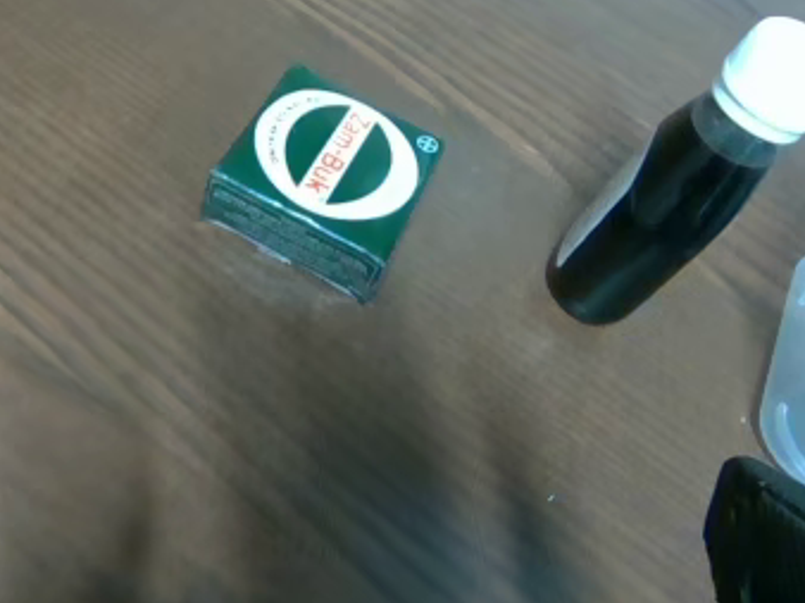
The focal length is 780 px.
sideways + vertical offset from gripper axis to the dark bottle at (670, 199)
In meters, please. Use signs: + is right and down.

[0.104, 0.021]

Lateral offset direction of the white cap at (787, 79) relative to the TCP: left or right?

right

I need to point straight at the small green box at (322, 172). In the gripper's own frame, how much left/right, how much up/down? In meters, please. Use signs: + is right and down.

[-0.001, 0.021]

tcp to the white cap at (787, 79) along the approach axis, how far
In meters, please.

0.129

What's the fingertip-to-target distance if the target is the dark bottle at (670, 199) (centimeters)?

17.9

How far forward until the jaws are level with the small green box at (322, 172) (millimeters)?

163

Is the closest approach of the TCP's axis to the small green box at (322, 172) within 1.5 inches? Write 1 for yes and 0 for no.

1

